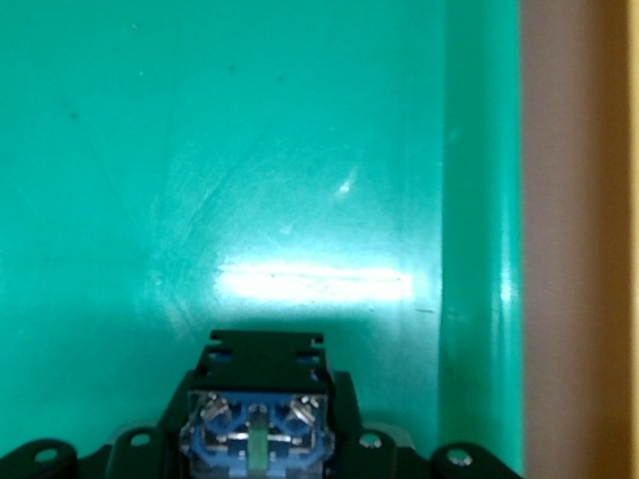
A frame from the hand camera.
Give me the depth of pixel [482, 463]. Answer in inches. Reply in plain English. Measured from the camera, pixel [482, 463] is 4.3 in away.
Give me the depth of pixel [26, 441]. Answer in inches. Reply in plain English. Measured from the camera, pixel [26, 441] is 7.1 in away.
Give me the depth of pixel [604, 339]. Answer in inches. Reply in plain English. Measured from the camera, pixel [604, 339] is 7.3 in away.
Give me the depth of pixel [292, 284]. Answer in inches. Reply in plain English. Measured from the camera, pixel [292, 284] is 7.4 in away.
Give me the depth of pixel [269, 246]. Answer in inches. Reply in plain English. Measured from the camera, pixel [269, 246] is 7.5 in away.
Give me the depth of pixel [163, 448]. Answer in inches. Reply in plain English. Measured from the camera, pixel [163, 448] is 4.5 in away.
